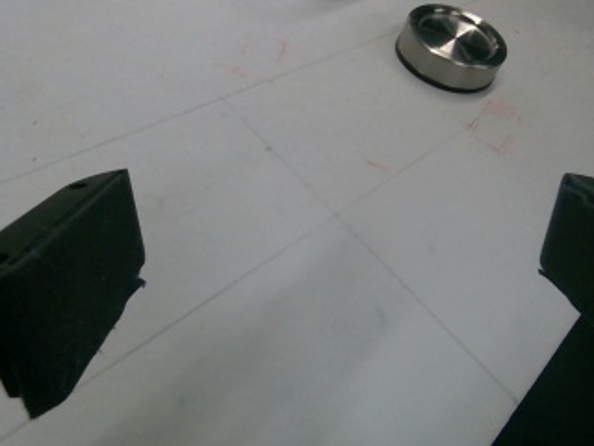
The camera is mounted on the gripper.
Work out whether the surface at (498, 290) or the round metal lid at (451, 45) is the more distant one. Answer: The round metal lid at (451, 45) lies farther out.
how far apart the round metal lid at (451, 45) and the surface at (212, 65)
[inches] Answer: Straight line: 6.0in.
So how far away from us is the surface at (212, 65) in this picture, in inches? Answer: I'd estimate 9.2in.
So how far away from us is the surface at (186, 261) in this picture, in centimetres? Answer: Looks like 16.5cm.
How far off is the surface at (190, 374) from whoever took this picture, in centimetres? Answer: Depth: 14.1cm.
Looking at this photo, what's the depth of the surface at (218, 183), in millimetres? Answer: Estimated at 189mm.
